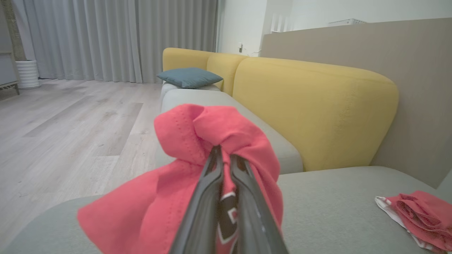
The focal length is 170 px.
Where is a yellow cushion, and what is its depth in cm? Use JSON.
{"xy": [325, 103], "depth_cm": 64.5}
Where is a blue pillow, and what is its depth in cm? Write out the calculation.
Location: (187, 78)
Edges: (160, 78), (222, 78)
Apparent size = 222 - 160 = 62 px
Actual size ~ 61.3 cm
Distance = focal length * actual size / apparent size = 170 * 61.3 / 62 = 168.1 cm
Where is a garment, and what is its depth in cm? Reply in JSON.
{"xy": [410, 211], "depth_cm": 32.9}
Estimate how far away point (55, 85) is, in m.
2.500
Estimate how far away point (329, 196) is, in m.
0.411
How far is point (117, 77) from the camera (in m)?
3.161
